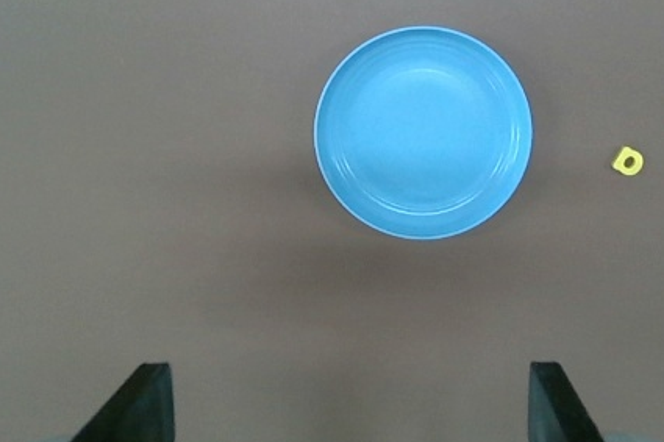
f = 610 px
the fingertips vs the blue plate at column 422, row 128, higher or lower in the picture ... lower
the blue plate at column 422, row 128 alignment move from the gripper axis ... 4 cm to the right, then 4 cm up
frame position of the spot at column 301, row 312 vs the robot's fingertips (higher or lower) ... higher
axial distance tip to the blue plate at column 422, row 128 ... 41 cm
